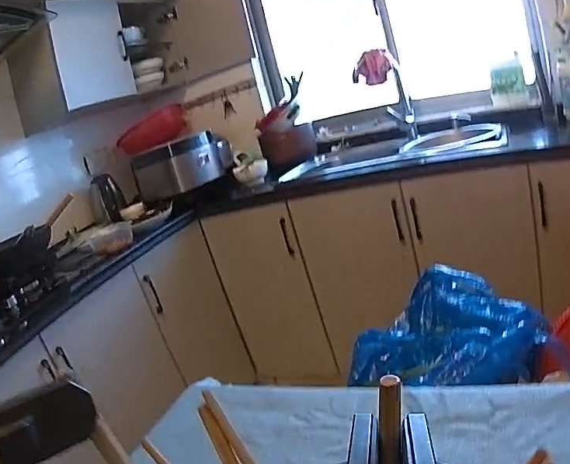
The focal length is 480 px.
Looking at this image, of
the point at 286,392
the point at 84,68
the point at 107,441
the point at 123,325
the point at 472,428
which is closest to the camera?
the point at 107,441

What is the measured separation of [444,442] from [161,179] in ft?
4.73

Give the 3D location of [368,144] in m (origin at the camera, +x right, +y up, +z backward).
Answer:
(0.320, 0.348, -1.855)

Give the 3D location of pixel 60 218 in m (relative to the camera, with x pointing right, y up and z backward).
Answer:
(-0.875, 0.080, -1.713)

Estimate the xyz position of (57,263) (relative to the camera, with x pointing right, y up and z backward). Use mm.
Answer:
(-771, -79, -1473)

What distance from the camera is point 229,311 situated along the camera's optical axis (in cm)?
177.5

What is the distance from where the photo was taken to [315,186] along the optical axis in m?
1.46

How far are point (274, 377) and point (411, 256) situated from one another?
793 mm

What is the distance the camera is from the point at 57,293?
1.20 m

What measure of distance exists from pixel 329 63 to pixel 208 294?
1082 mm

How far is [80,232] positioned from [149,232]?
0.45 m

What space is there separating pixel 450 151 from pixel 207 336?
3.322ft

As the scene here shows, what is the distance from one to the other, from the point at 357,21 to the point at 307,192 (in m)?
0.89

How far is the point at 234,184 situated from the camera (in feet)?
5.89

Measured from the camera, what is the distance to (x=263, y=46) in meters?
2.02

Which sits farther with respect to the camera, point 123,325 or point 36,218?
point 36,218

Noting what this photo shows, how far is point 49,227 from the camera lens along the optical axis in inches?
51.62

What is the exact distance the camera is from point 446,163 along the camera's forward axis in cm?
126.6

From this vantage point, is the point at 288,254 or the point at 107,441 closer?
the point at 107,441

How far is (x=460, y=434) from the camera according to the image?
1.335ft

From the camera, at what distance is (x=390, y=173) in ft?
4.42

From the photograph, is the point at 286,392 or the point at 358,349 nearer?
the point at 286,392

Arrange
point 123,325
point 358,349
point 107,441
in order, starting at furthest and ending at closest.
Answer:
point 123,325 → point 358,349 → point 107,441
